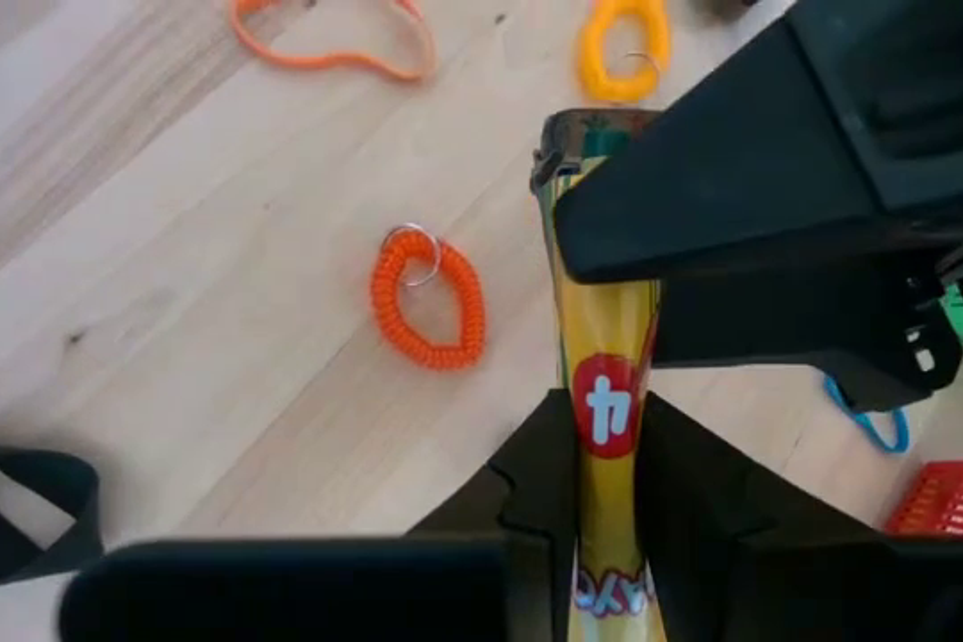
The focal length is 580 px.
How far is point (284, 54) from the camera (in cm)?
21.5
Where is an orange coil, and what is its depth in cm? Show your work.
Pixel: (411, 246)
Opposite edges: (428, 236), (428, 366)
Size in the image = 366 − 236 = 130 px
Actual size ≈ 5.1 cm
Depth = focal length × actual size / size in the image = 580 × 5.1 / 130 = 22.8 cm
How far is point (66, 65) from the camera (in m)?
0.190
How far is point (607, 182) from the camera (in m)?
0.075
